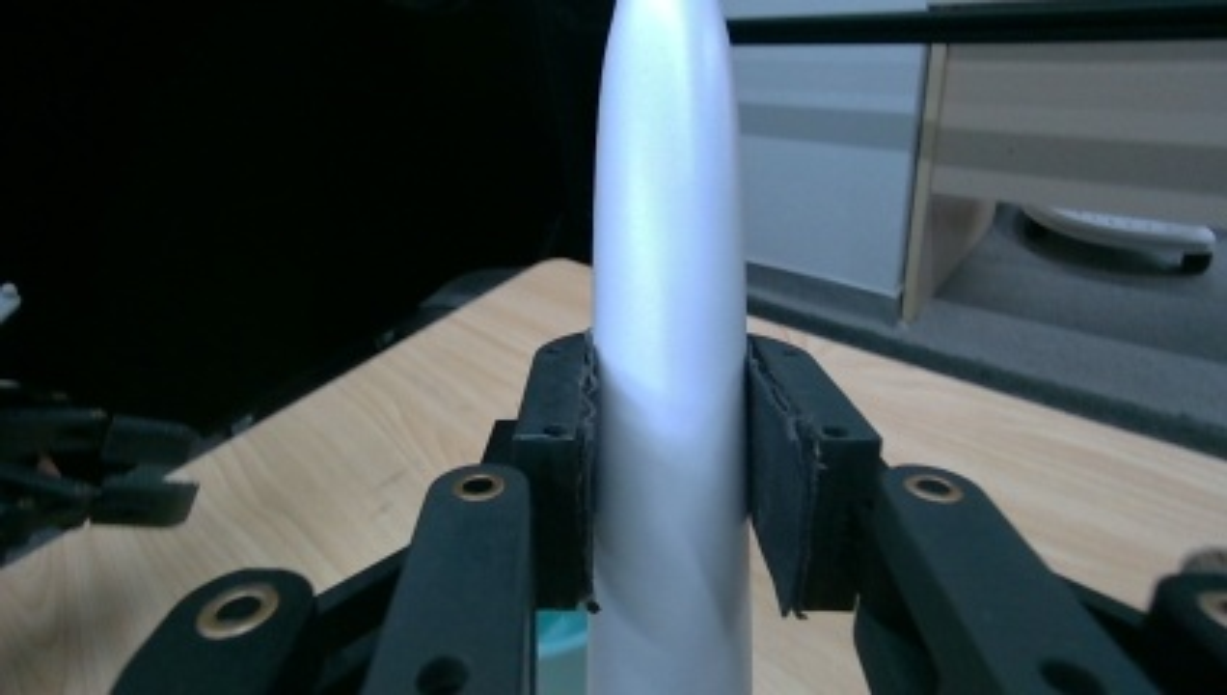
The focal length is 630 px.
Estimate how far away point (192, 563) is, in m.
0.376
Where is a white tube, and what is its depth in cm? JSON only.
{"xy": [669, 624], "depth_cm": 8.9}
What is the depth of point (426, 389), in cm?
48.7
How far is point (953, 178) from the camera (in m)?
1.234
